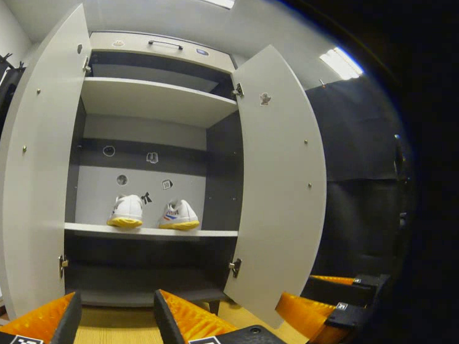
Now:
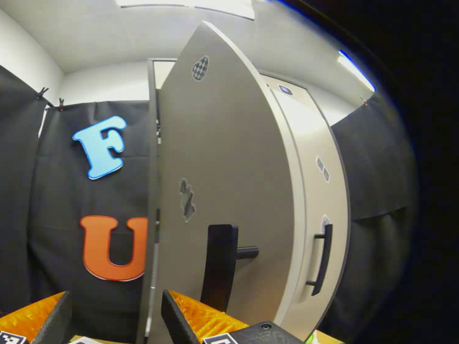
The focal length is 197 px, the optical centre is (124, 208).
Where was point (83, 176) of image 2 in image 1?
hidden
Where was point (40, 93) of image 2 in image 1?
[4, 58]
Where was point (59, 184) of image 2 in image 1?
hidden
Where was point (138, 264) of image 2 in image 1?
hidden
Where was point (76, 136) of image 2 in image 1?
hidden
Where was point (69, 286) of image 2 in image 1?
hidden
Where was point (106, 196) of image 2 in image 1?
hidden
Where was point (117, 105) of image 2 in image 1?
hidden
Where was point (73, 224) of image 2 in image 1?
hidden
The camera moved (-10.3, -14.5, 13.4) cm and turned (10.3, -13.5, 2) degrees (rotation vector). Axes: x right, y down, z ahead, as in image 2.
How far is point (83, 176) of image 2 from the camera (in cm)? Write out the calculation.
In image 1: hidden, so can't triangulate
Estimated depth ≈ 80.5 cm
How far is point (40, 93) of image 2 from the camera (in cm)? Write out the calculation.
In image 1: (4, 58)
Lens distortion: too large to triangulate
Estimated depth ≈ 79.0 cm
